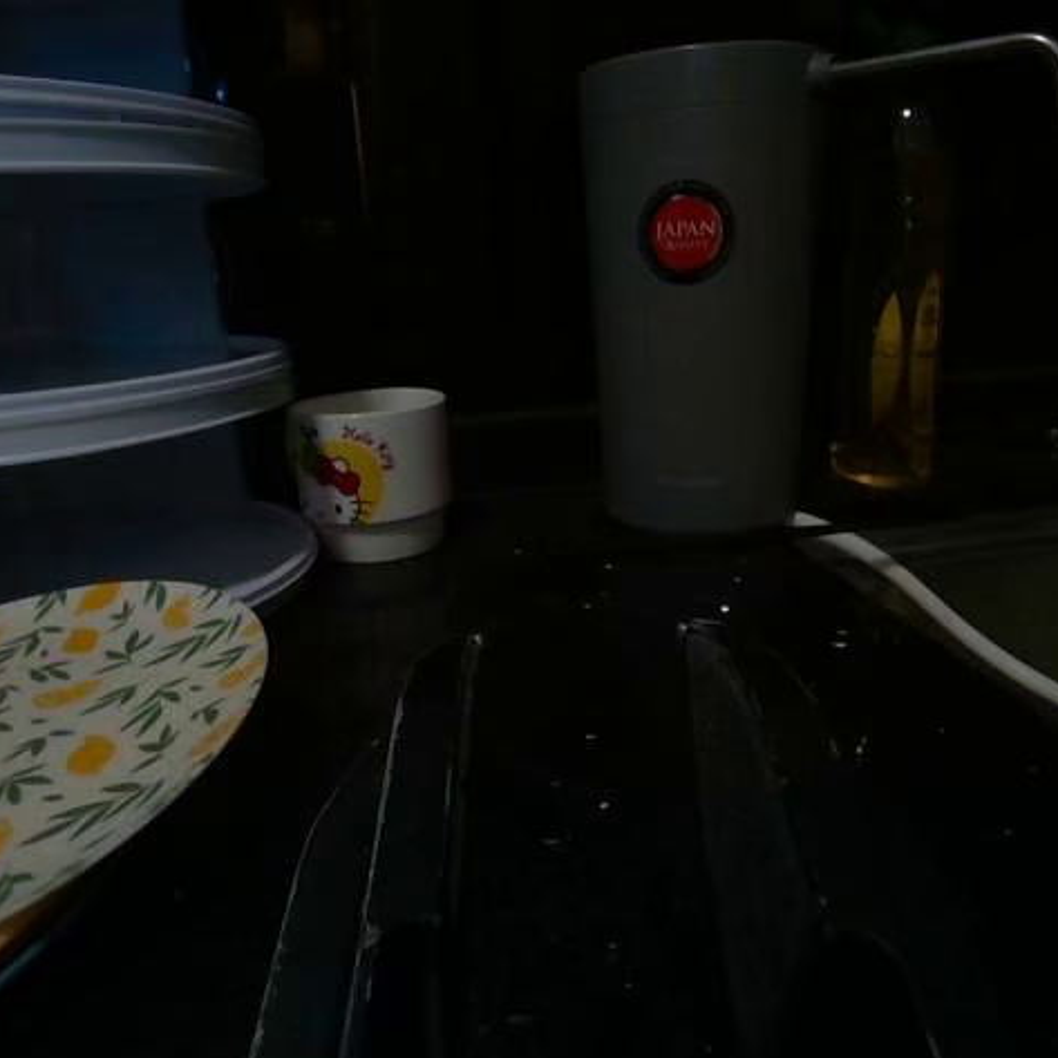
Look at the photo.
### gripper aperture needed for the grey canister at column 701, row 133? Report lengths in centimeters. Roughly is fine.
approximately 11 cm

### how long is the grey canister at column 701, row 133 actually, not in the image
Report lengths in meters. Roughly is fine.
approximately 0.23 m

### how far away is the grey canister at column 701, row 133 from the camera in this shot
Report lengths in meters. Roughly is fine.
approximately 0.42 m

